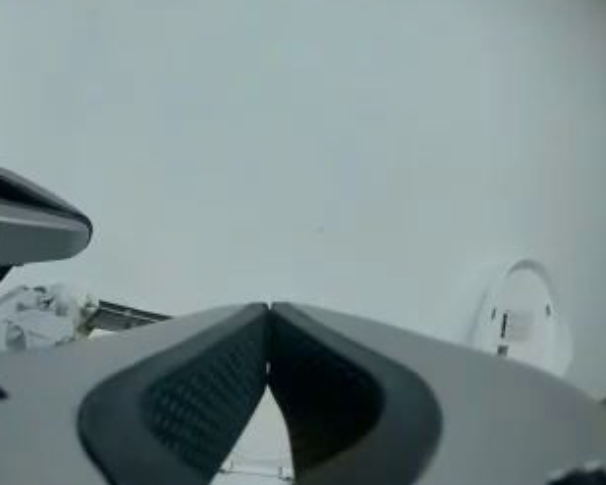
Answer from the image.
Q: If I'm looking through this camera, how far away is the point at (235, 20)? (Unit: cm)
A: 75.8cm from the camera.
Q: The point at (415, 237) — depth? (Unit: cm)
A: 94.9cm from the camera.
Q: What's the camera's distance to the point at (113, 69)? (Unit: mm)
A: Its depth is about 749mm.
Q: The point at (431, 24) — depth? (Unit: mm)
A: It's roughly 822mm from the lens.
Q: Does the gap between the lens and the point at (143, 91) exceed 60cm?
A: yes
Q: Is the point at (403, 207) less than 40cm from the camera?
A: no
